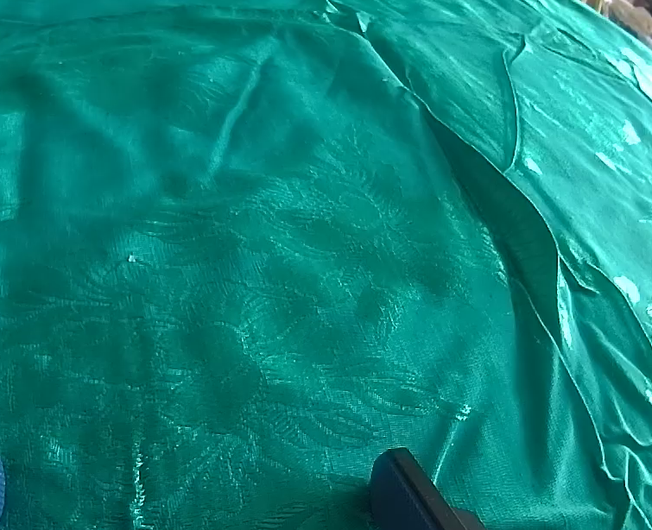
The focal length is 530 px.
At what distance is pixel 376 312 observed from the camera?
154 mm

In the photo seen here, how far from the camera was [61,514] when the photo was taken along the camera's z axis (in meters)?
0.095

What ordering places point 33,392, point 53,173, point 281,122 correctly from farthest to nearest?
1. point 281,122
2. point 53,173
3. point 33,392

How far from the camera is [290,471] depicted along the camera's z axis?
11.5 centimetres

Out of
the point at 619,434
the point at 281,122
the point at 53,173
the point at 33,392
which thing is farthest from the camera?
the point at 281,122

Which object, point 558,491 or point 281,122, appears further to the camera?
point 281,122

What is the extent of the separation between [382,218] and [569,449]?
0.096 meters

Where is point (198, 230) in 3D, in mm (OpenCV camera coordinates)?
(-40, -11, 163)

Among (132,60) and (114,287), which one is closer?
(114,287)

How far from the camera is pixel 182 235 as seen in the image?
16.1 centimetres

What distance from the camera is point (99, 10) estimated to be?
0.288 m

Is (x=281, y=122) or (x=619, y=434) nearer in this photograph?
(x=619, y=434)

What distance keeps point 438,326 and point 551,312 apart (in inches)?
1.70

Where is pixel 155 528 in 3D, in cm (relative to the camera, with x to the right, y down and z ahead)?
(-3.4, 5.6, 9.9)

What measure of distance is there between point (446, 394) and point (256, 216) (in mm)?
82

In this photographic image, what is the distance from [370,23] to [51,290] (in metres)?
0.267

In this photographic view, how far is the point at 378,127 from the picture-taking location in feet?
0.736

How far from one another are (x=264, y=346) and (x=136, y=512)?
0.054 meters

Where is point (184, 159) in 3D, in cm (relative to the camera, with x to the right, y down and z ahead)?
(-5.0, -3.9, 18.8)

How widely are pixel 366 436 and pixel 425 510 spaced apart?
38 mm

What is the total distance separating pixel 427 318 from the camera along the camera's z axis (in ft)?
0.511

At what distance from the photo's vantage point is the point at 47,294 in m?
0.135

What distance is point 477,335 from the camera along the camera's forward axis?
0.508 ft
